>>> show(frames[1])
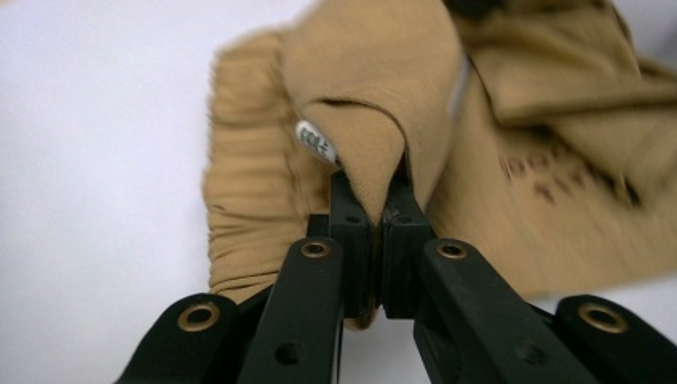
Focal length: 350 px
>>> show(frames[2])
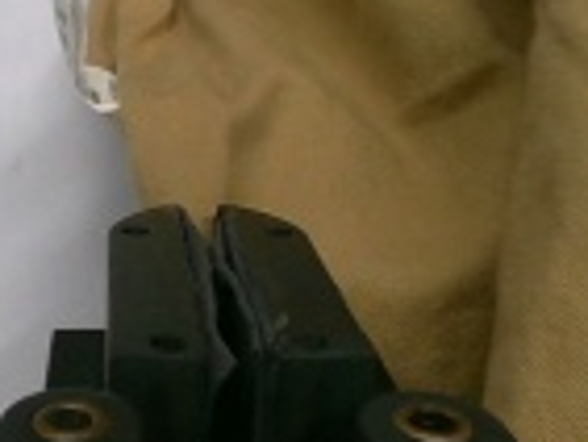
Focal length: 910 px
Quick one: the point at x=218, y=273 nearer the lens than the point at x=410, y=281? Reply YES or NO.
YES
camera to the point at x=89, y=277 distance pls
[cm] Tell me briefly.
Around 15.2 centimetres.
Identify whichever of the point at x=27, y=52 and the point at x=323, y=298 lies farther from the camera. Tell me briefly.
The point at x=27, y=52 sits farther back.
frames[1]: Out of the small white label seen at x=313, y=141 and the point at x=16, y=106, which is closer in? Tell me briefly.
Should be the small white label seen at x=313, y=141.
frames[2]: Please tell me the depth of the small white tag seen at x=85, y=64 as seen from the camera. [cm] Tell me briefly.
Roughly 17.4 centimetres from the viewpoint.
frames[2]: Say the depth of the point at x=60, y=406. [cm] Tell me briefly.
That's 7.3 centimetres.
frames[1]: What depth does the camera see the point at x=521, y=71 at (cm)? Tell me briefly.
Maybe 17.9 centimetres.
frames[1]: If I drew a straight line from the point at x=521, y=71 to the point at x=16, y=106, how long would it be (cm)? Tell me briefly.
It's about 29.3 centimetres.
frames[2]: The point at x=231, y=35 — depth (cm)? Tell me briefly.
About 17.8 centimetres.
